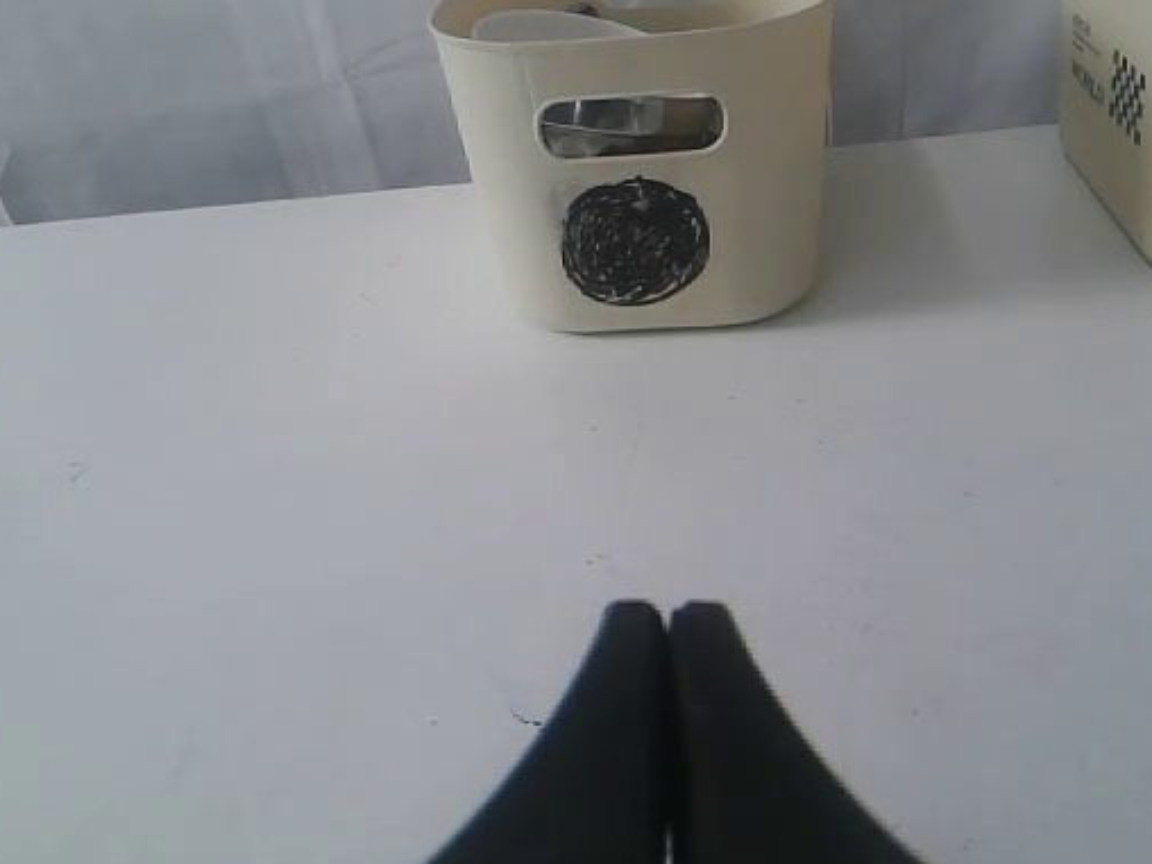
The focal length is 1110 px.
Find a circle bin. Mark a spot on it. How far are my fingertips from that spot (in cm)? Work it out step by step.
Where the fingertips would meet: at (666, 682), depth ~ 12.0 cm
Circle bin: at (638, 232), depth ~ 49.2 cm
Forward = object depth - fingertip depth = 49.2 - 12.0 = 37.2 cm
Right of the fingertips ~ -0.7 cm
Down from the fingertips ~ -9.9 cm
Distance = sqrt(forward**2 + right**2 + down**2) = sqrt(37.2**2 + (-0.7)**2 + (-9.9)**2) = 38.5 cm
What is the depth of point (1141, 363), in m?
0.471
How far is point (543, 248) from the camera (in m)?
0.503
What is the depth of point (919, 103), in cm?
76.5
